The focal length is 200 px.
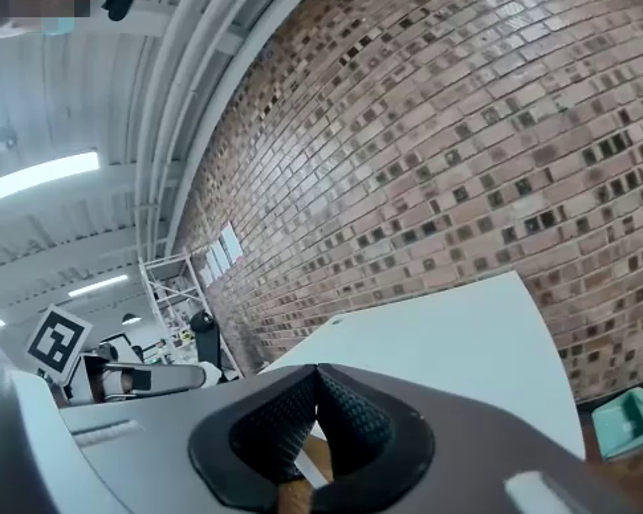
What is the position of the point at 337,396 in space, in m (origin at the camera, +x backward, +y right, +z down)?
(-0.081, 0.008, 0.065)

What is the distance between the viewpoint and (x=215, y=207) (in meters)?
1.631

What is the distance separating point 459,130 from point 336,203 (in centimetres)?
55.0

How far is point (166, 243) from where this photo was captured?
3437 millimetres

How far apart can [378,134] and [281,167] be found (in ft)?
1.810

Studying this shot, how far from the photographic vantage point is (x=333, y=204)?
0.887 metres

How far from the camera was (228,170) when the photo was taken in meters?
1.370

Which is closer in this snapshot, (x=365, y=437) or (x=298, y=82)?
(x=365, y=437)

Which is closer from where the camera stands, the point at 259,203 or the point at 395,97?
the point at 395,97

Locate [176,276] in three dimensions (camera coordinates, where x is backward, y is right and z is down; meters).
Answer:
(-2.927, -2.445, 0.303)

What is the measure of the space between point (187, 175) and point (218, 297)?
4.800 ft

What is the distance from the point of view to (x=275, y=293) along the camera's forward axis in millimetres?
1335

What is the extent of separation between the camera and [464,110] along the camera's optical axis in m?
0.491

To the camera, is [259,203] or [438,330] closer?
[438,330]

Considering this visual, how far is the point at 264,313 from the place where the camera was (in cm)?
150.0

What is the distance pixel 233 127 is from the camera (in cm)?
123.5

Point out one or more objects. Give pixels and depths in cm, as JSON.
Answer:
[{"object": "table", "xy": [446, 343], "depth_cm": 37.8}]

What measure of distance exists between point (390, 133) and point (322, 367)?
807mm
